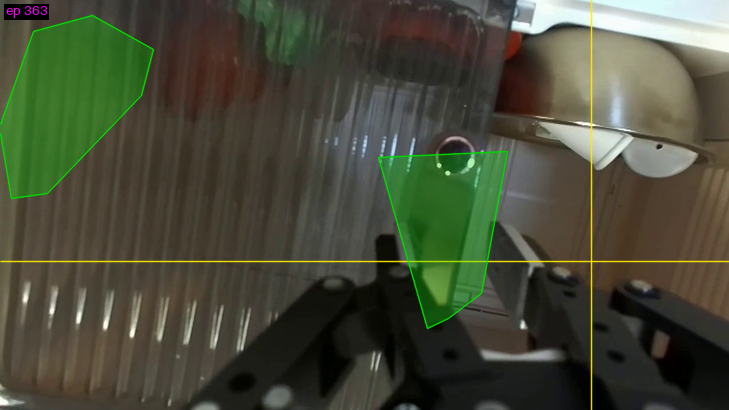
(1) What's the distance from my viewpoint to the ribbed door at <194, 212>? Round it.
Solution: 0.19 metres
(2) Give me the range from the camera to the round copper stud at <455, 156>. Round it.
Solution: 0.17 metres
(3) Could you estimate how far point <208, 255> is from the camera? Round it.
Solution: 0.19 metres
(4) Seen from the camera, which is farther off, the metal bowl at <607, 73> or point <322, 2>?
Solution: the metal bowl at <607, 73>
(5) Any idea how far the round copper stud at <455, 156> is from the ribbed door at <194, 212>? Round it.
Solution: 0.11 metres
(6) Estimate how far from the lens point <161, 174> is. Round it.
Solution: 0.19 metres
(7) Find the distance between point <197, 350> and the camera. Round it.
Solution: 0.19 metres
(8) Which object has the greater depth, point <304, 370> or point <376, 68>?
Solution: point <376, 68>
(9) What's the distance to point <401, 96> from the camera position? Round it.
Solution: 0.18 metres
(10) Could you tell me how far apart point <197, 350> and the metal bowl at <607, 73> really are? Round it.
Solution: 0.28 metres
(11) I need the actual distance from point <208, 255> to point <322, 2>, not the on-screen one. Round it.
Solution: 0.11 metres
